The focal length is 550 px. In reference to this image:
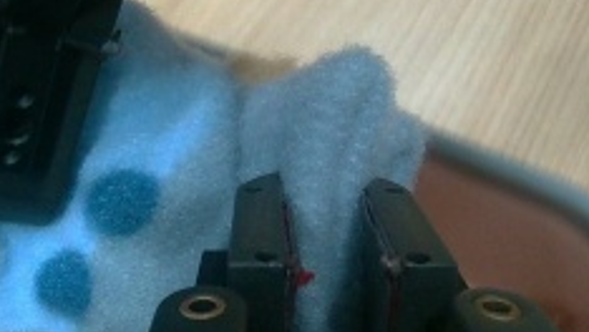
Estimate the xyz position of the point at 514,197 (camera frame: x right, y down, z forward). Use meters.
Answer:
(0.057, 0.008, 0.145)

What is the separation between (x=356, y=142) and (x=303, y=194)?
0.052 feet

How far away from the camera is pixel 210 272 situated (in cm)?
8.4

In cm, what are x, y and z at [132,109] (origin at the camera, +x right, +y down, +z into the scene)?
(-3.3, -1.1, 10.9)

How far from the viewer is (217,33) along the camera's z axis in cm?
31.0

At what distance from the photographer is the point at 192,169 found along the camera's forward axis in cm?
10.5

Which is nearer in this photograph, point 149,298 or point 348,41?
point 149,298

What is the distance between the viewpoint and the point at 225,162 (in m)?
0.109

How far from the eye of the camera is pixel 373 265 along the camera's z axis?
0.083m

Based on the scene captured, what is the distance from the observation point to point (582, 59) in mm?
250

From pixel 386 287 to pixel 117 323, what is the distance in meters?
0.053

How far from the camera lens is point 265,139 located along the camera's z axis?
0.366 feet

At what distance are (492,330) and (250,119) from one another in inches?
2.67

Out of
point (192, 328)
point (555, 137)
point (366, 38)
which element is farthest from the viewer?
point (366, 38)

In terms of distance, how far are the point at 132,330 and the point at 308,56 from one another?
0.211 metres

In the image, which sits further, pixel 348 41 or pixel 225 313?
pixel 348 41

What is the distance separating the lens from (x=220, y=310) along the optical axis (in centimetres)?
6.6
